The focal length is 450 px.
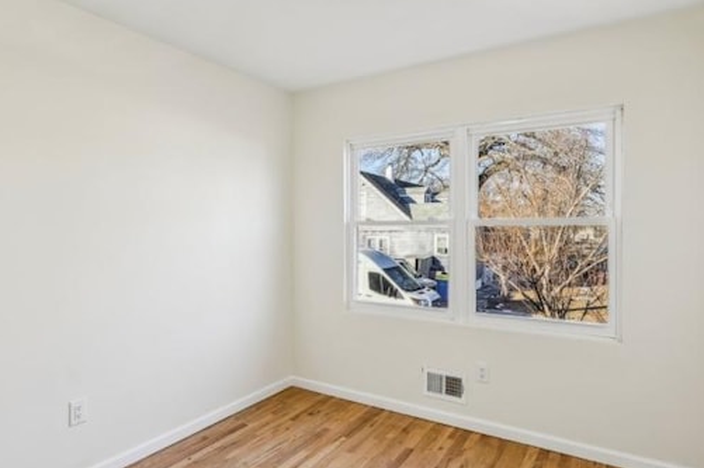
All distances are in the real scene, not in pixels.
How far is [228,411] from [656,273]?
9.45 ft

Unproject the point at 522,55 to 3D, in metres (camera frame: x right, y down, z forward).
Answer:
(1.07, -1.13, 2.81)

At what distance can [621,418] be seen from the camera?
255 centimetres

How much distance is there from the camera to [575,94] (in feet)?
8.72

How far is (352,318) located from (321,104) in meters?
1.76

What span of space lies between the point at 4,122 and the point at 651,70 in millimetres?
3309

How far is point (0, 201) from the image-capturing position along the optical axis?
6.76ft

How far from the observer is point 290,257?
151 inches

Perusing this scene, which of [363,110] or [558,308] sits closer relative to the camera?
[558,308]

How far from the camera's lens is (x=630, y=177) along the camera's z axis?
2.49 m

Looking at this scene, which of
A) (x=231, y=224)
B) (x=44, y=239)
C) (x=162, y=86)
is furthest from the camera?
(x=231, y=224)

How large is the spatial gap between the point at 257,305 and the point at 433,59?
2.24m

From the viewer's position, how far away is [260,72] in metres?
3.32

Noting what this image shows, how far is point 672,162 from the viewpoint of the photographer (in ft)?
7.85

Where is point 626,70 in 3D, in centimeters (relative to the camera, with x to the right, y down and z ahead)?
(154, -92, 251)

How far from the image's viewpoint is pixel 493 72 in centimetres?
291

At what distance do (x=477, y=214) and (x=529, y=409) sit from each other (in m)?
1.30

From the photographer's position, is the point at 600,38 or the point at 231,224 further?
the point at 231,224

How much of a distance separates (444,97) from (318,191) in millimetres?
1264

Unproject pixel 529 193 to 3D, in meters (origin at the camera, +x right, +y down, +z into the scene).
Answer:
(1.15, -0.27, 2.90)

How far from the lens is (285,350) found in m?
3.81

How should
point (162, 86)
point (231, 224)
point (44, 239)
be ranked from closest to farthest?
point (44, 239) → point (162, 86) → point (231, 224)

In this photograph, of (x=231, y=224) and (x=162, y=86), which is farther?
(x=231, y=224)
